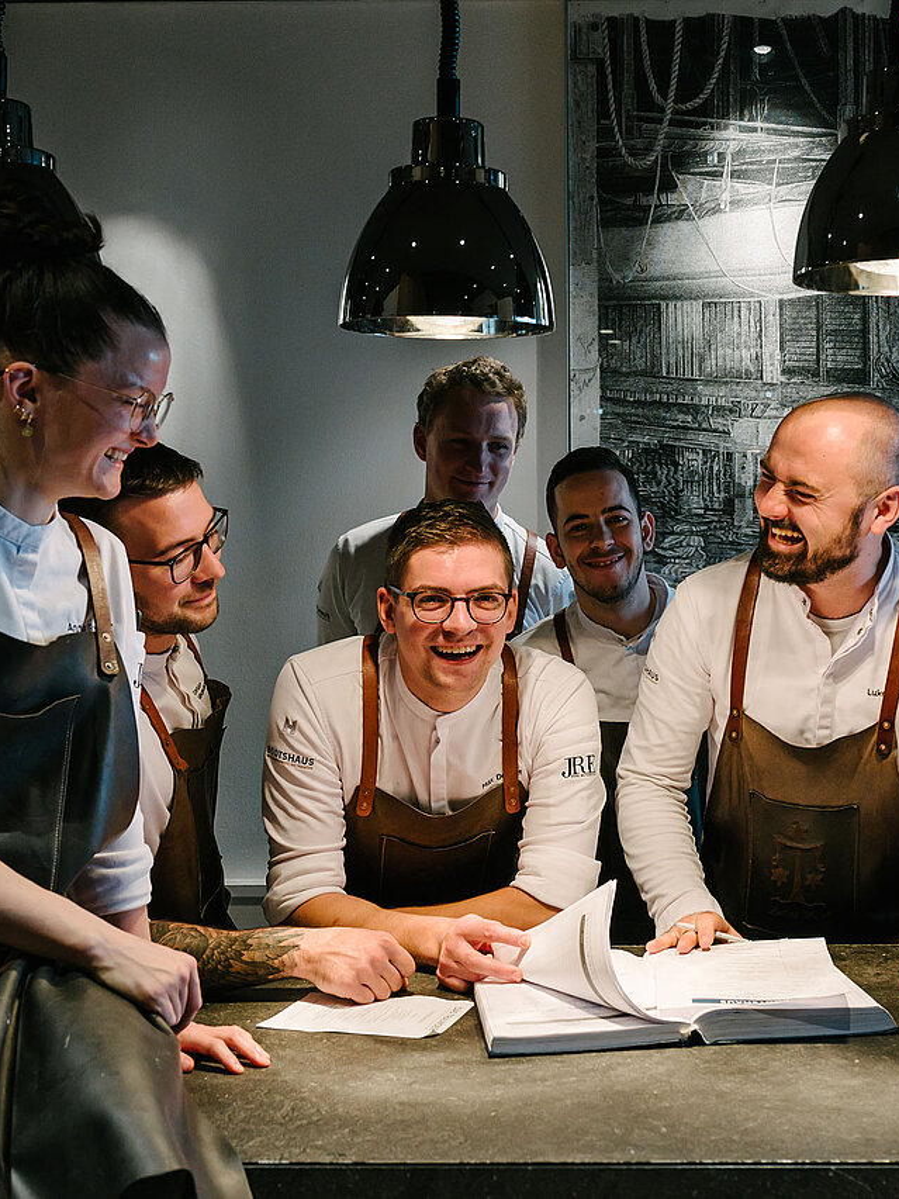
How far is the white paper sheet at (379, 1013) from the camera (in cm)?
195.1
